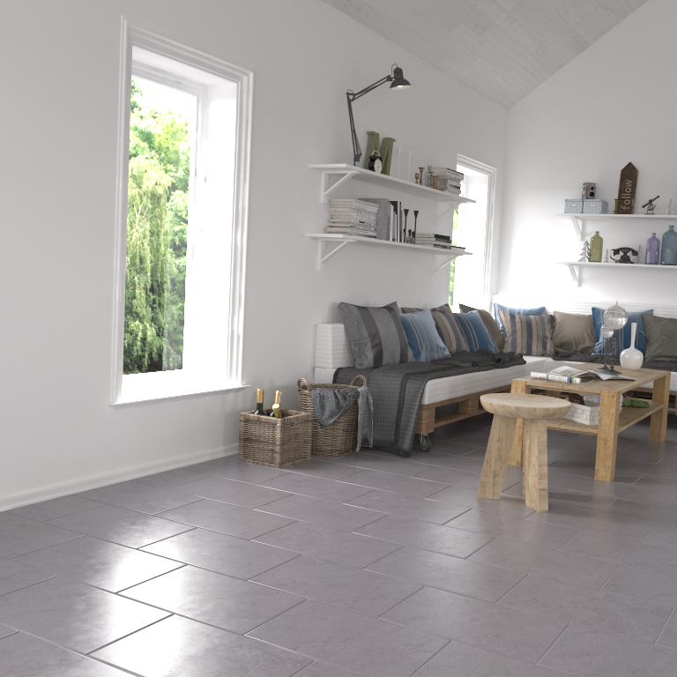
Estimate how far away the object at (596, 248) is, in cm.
678.7
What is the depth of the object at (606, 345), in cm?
528.8
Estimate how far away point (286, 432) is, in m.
4.109
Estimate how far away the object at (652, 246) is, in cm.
658.1
